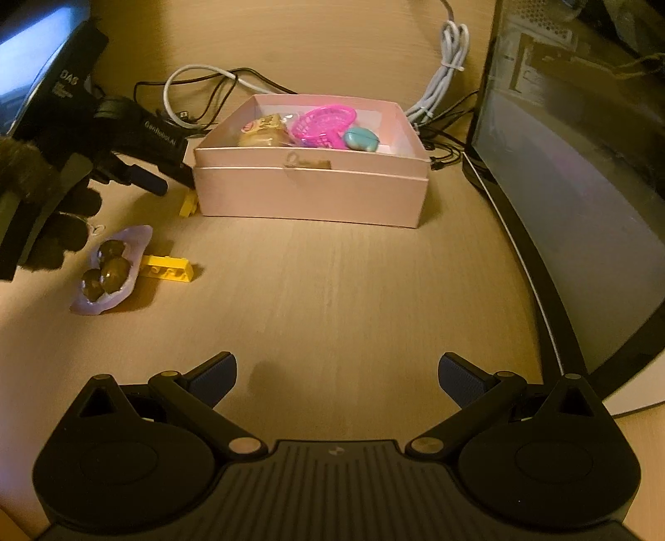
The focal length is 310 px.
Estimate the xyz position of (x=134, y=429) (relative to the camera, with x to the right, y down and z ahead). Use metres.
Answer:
(-0.045, 0.033, 0.052)

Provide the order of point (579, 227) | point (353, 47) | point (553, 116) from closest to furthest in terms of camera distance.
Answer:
point (579, 227), point (553, 116), point (353, 47)

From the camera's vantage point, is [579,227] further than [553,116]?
No

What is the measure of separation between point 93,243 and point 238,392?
0.730ft

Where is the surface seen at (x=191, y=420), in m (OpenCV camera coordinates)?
(-0.034, 0.033, 0.062)

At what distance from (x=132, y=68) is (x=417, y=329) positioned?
23.51 inches

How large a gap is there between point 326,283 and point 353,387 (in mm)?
80

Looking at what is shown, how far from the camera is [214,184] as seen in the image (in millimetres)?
244

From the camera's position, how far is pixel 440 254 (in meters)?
0.25

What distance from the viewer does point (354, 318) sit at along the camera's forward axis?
0.662 ft

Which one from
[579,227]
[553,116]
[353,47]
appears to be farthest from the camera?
[353,47]

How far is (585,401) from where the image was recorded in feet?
0.20

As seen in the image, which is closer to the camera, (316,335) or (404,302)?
(316,335)

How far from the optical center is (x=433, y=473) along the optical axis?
0.05 m

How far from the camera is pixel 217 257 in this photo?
0.23 metres

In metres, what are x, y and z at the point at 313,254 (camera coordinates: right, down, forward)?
(-0.019, -0.019, 0.241)

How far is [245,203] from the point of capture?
256 millimetres

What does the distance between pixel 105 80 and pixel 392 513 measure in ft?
2.25

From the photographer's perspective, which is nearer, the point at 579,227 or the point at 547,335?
the point at 579,227

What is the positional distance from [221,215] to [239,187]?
3.8 cm

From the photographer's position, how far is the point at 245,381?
166 millimetres

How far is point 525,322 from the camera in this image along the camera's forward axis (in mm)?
208

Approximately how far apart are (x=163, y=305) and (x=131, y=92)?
0.47 metres
